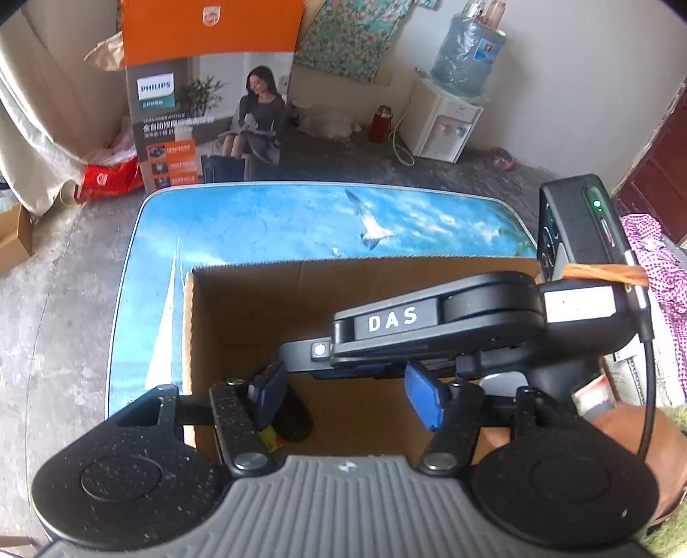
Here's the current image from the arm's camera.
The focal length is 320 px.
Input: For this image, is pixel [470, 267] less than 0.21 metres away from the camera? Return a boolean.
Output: False
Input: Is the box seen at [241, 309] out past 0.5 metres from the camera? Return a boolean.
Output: False
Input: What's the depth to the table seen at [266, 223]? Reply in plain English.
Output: The distance between the camera and the table seen at [266, 223] comes out to 0.378 metres.
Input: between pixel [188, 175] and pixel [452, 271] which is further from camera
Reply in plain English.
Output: Of pixel [188, 175] and pixel [452, 271], the one farther from the camera is pixel [188, 175].
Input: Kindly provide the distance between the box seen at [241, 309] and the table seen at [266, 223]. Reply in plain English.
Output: The distance separating the box seen at [241, 309] and the table seen at [266, 223] is roughly 0.174 metres.
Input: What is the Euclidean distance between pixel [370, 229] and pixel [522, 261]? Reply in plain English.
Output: The 3D distance between pixel [370, 229] and pixel [522, 261] comes to 0.202 metres.
